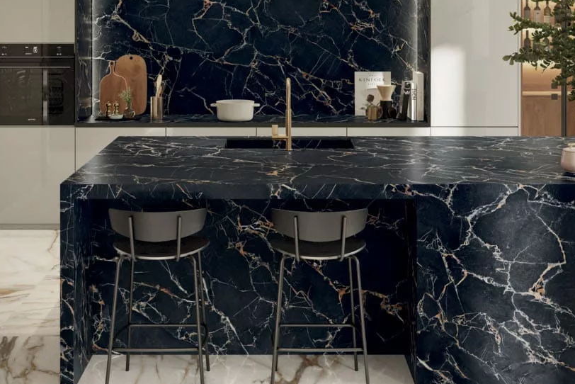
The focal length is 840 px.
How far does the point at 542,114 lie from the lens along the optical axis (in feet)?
20.5

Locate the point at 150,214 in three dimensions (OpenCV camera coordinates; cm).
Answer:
(-48, 8, 298)

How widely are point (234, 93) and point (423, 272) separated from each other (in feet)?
9.62

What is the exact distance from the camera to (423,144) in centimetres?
397

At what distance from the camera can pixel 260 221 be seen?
11.3ft

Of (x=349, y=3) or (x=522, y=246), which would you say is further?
(x=349, y=3)

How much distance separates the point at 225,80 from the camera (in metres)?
5.80

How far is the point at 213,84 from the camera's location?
580 centimetres

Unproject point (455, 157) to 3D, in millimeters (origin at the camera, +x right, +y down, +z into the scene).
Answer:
(717, -149, 3608)

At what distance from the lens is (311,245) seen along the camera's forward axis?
10.1 ft

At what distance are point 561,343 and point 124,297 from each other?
5.66ft

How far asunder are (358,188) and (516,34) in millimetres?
2830

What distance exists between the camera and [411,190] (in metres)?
3.08

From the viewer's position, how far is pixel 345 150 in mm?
3806

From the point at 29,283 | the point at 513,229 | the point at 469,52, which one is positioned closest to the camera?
the point at 513,229

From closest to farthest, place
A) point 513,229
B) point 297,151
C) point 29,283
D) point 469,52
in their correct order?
point 513,229 < point 297,151 < point 29,283 < point 469,52

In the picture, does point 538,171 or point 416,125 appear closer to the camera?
point 538,171

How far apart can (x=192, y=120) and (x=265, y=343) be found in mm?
2298

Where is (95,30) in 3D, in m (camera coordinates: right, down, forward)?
(-1.33, -1.11, 5.72)

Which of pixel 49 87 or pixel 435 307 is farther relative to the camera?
pixel 49 87

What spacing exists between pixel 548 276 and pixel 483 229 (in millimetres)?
303

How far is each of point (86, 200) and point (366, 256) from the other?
114cm

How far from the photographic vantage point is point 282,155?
3632 mm
